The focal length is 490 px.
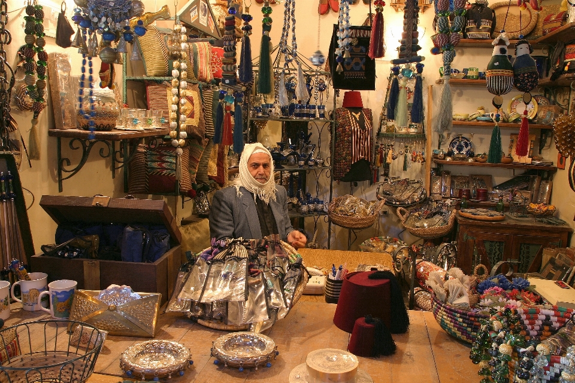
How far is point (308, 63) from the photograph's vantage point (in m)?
5.36

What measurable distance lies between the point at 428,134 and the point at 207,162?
265cm

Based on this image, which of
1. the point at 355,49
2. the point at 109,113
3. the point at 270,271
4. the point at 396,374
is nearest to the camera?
the point at 396,374

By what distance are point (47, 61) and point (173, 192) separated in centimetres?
128

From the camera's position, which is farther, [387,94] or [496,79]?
[387,94]

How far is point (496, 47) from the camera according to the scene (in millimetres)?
2342

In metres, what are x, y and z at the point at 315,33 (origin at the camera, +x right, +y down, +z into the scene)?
(0.30, -1.73, 5.31)

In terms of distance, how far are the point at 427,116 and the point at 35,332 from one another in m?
4.47

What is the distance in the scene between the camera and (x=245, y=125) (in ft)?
15.3

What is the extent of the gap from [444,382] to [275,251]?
75cm

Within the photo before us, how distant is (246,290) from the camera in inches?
65.3

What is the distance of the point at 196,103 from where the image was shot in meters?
3.23

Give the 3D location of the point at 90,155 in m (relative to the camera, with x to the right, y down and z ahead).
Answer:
(-1.09, -0.20, 2.68)

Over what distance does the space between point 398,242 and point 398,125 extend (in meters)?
2.58

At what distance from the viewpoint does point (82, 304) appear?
1.64 meters

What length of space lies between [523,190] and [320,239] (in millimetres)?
2239

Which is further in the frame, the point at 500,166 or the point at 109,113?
the point at 500,166

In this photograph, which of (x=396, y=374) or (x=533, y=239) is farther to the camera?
(x=533, y=239)

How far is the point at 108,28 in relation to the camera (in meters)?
1.91

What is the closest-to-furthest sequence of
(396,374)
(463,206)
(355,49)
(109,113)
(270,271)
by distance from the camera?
(396,374), (270,271), (109,113), (355,49), (463,206)

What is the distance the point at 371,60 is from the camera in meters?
3.84

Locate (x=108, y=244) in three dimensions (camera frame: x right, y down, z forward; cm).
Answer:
(-74, 22, 200)

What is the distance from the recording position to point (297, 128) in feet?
16.7
